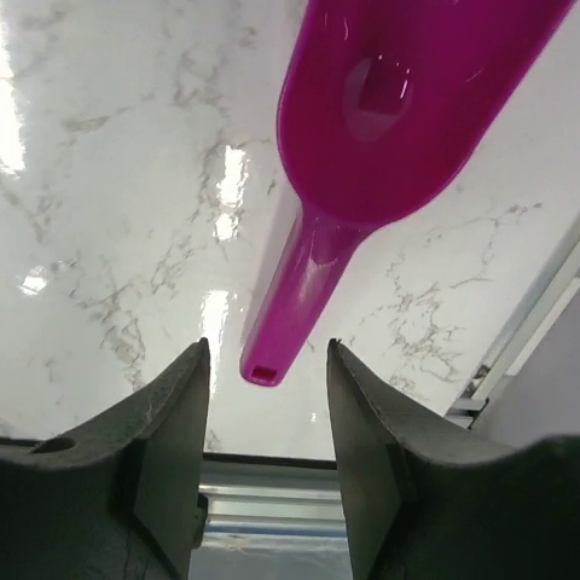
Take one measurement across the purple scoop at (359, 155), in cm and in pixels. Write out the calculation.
Real span ≈ 5.3 cm
Endpoints: (280, 102), (427, 201)
Apparent span = sqrt((427 - 280)^2 + (201 - 102)^2) = 177 px
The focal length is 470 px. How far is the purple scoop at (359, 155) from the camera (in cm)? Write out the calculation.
Depth = focal length * real span / apparent span = 470 * 5.3 / 177 = 14.1 cm
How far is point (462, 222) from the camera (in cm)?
20.5
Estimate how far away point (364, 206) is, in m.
0.146
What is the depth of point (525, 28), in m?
0.117
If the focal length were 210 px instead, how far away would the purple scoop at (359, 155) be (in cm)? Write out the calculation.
Depth = focal length * real span / apparent span = 210 * 5.3 / 177 = 6.3 cm
